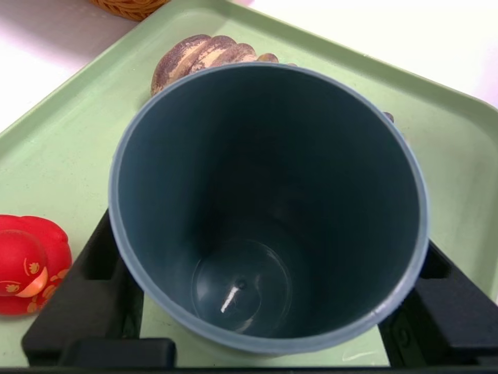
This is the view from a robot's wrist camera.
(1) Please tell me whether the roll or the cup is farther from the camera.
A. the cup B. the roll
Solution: B.
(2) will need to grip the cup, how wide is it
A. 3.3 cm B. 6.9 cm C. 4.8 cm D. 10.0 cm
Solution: B.
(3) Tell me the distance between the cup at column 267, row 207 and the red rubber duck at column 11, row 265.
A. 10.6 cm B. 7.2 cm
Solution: A.
